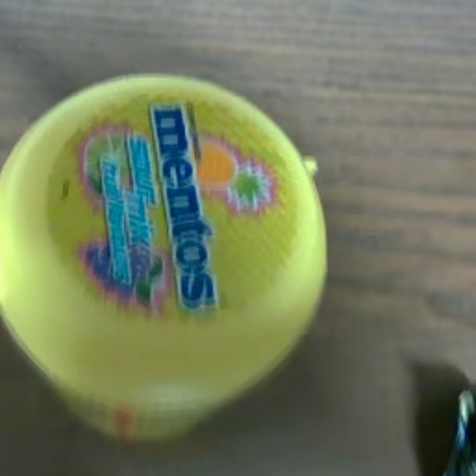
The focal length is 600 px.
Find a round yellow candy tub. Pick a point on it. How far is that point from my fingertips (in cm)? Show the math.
Where the fingertips would meet: at (195, 466), depth ≈ 9.5 cm
Round yellow candy tub: at (149, 254), depth ≈ 8.9 cm
Forward = object depth - fingertip depth = 8.9 - 9.5 = -0.6 cm
Right of the fingertips ≈ -0.7 cm
Down from the fingertips ≈ -3.3 cm
Distance = sqrt(forward^2 + right^2 + down^2) = sqrt((-0.6)^2 + (-0.7)^2 + (-3.3)^2) = 3.4 cm
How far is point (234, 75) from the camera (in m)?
0.216
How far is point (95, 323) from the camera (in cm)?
8.9
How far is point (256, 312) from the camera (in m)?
0.092
